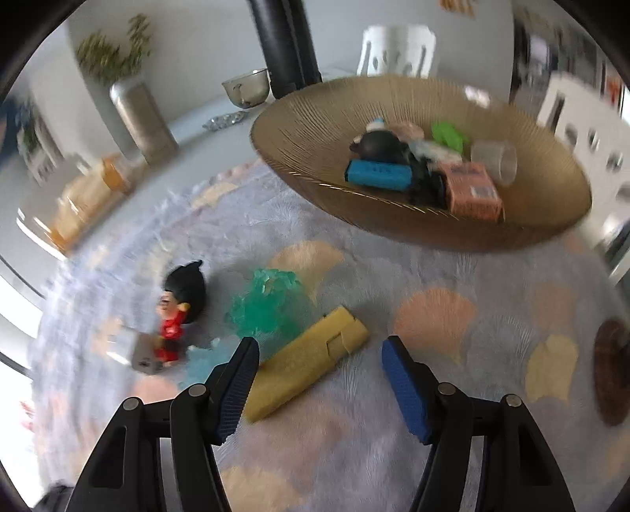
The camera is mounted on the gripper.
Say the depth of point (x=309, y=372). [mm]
112 millimetres
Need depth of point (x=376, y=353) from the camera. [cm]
12.2 centimetres
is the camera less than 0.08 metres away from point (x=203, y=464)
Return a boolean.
True
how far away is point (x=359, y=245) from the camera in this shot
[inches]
6.3 inches
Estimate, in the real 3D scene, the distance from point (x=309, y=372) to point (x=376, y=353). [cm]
3.7 centimetres
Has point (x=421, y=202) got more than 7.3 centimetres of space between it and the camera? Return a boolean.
True
